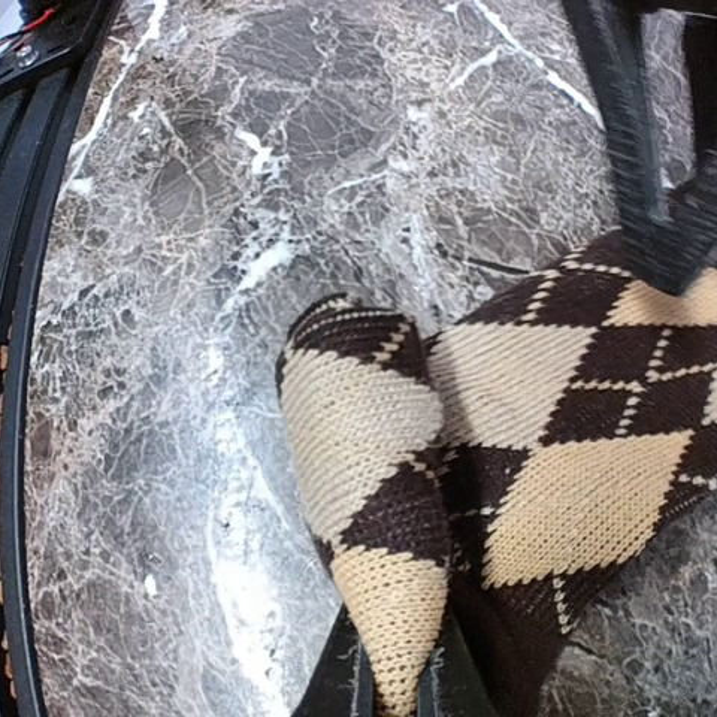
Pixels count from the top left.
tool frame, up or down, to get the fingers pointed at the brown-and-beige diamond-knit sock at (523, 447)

Up.

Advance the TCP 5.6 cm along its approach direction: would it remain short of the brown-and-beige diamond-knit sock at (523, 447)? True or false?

False.

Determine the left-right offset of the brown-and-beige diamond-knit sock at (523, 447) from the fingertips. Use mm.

Right by 28 mm.

